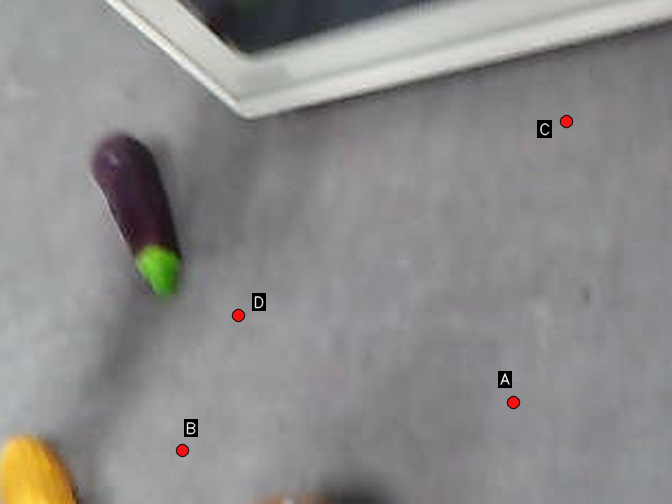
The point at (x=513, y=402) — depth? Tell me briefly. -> Around 18.2 inches.
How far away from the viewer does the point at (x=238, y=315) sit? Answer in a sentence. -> The depth is 24.2 inches.
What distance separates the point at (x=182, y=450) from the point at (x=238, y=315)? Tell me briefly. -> Approximately 3.6 inches.
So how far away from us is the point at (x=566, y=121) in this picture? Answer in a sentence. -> The camera is 20.9 inches from the point at (x=566, y=121).
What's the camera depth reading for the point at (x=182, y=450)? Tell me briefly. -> Roughly 22.9 inches.
